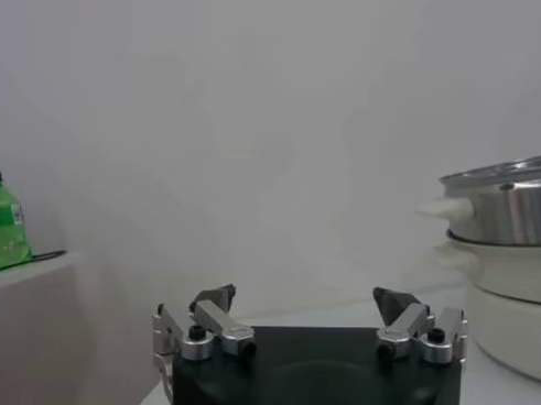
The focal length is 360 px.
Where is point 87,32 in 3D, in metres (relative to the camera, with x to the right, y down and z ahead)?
(-0.375, -0.349, 0.766)

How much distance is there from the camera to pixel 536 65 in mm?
595

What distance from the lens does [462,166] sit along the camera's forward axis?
639 mm

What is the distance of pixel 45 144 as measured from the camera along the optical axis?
0.812 metres

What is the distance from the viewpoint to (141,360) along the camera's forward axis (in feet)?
2.688

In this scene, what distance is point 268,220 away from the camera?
72.4 cm

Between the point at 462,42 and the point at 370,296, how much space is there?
1.623 ft

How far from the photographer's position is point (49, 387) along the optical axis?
87.9 centimetres

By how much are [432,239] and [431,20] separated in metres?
0.395

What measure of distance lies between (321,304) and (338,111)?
0.377 metres

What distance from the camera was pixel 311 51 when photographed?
0.674m

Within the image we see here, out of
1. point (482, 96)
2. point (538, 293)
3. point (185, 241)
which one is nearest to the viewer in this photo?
point (538, 293)

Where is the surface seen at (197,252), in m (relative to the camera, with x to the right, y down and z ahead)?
(-0.149, 0.104, 0.763)

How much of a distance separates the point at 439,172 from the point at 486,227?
11.64 inches

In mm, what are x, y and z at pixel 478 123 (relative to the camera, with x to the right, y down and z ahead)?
(374, -141, 625)

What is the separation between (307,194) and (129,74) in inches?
17.27

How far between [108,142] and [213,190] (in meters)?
0.249

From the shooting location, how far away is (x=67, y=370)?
33.94 inches

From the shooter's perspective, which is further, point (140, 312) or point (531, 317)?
point (140, 312)

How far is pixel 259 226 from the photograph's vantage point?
72.9 cm

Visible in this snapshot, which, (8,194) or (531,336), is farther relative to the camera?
(8,194)

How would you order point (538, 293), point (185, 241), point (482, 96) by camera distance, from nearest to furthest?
point (538, 293)
point (482, 96)
point (185, 241)

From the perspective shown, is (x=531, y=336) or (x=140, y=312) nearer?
(x=531, y=336)
